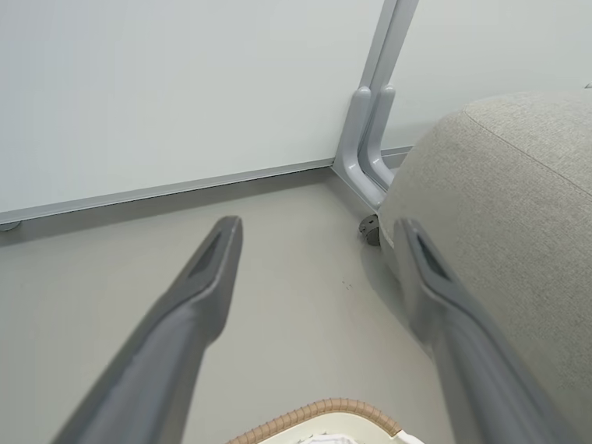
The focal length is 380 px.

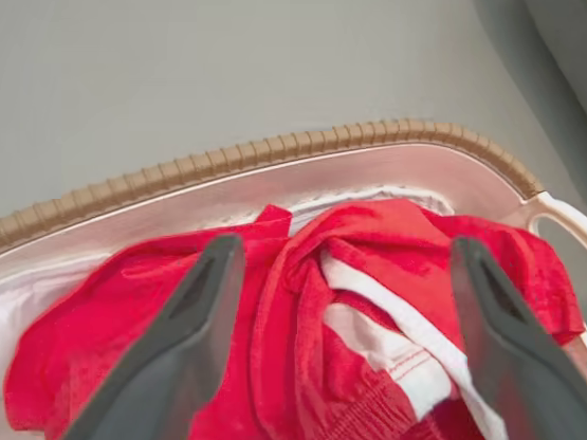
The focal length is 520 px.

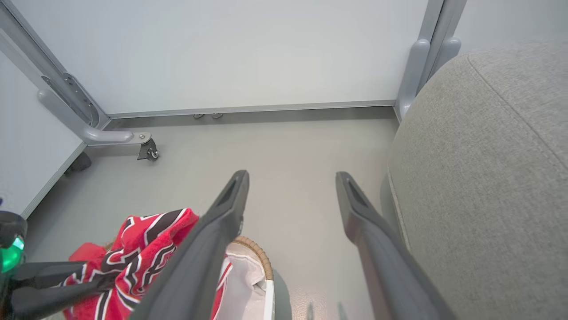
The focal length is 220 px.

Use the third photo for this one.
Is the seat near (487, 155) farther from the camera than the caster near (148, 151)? No.
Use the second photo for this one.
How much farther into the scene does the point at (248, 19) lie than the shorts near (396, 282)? 0.237 m.
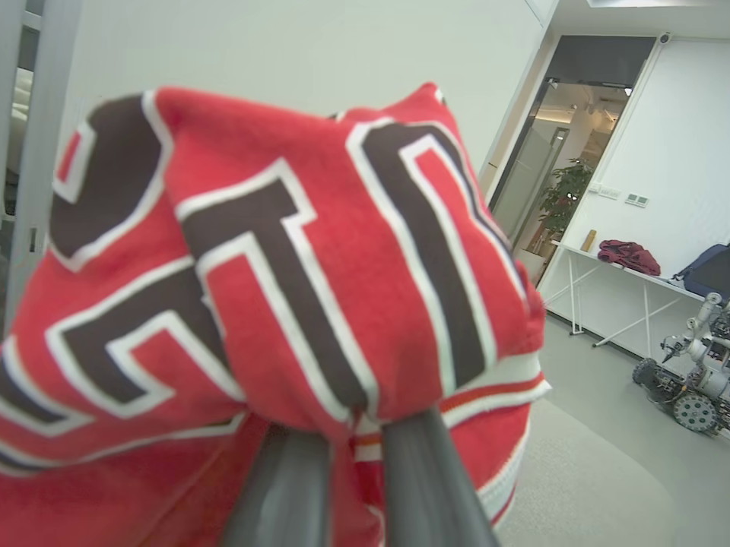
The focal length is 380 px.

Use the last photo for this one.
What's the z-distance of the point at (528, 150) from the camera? Estimated at 4.267 m.
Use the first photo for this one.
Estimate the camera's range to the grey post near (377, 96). It's about 0.739 m away.
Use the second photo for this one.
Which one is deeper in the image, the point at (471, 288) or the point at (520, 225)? The point at (520, 225) is the farther one.
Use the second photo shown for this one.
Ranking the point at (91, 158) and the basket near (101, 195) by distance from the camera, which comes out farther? It would be the point at (91, 158).
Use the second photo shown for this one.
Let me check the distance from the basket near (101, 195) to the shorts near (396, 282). The distance is about 0.119 m.
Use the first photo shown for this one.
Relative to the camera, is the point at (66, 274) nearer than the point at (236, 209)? Yes.
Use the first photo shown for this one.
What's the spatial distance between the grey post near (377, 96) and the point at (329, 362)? Best guess: 0.501 m.
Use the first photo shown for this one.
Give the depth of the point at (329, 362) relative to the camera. Maybe 0.539 m.
